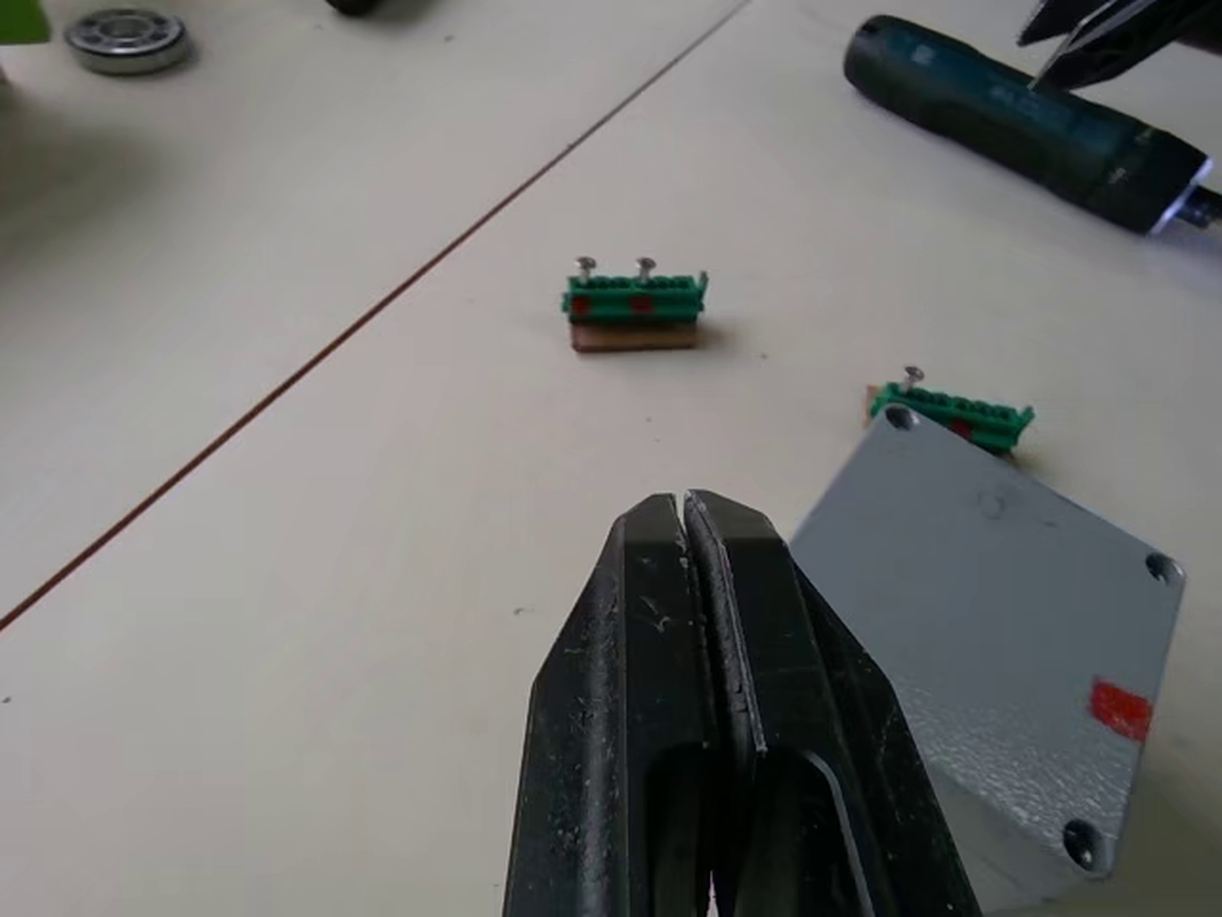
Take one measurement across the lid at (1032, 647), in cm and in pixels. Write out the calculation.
Actual span ≈ 9.3 cm
Opposite edges: (904, 408), (1125, 818)
Span in the image = √((1125 − 904)² + (818 − 408)²) = 466 px
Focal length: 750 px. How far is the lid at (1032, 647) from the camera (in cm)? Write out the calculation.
Distance from the camera = focal length × actual span / span in the image = 750 × 9.3 / 466 = 15.0 cm
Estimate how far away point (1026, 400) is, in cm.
26.6
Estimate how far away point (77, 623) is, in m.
0.179
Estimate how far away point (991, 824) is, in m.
0.126
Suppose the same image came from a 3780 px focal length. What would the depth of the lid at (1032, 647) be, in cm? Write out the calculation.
Distance from the camera = focal length × actual span / span in the image = 3780 × 9.3 / 466 = 75.4 cm
